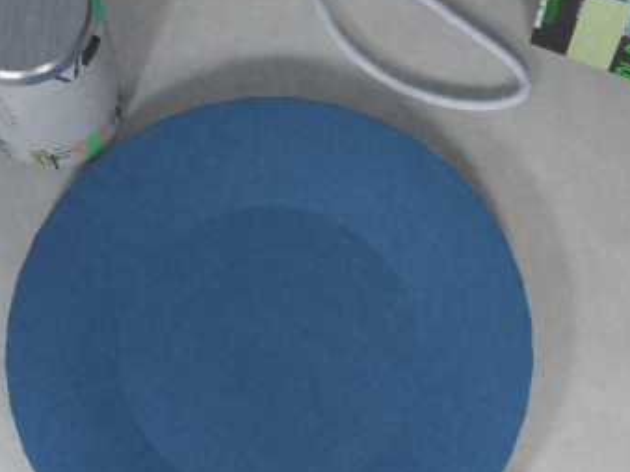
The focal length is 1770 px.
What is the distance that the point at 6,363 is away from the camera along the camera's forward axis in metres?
0.882

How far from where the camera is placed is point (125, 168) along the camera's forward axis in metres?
0.914

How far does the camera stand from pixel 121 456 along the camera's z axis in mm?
877

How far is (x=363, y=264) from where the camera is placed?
0.911 m

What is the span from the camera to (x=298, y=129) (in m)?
0.921
